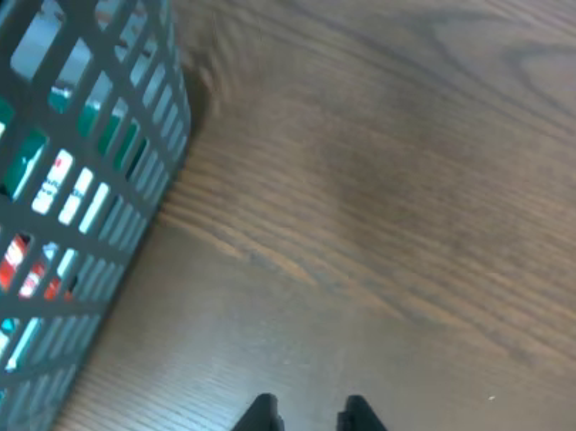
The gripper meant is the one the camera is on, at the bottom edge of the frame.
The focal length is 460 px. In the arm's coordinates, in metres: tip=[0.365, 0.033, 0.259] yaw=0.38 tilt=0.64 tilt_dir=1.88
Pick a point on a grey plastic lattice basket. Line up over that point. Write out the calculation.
Grey plastic lattice basket: pixel (23, 212)
Going straight down, the gripper lands at: (287, 362)
Error right in the image ≈ -0.102 m
Error up in the image ≈ 0.062 m
Image right, in the arm's axes = (cos(yaw), sin(yaw)) = (cos(0.38), sin(0.38)) = (0.929, 0.371)
Image up, in the arm's axes = (-sin(yaw), cos(yaw)) = (-0.371, 0.929)
Move = error right * image right + error up * image up = -0.102 * (0.929, 0.371) + 0.062 * (-0.371, 0.929) = (-0.118, 0.020) m
Target = tip + move = (0.365, 0.033) + (-0.118, 0.020) = (0.247, 0.053) m
Length of the move = sqrt((-0.118)^2 + 0.020^2) = 0.120 m
Lined up before the move (within 0.02 m)? 0.120 >= 0.02, so no
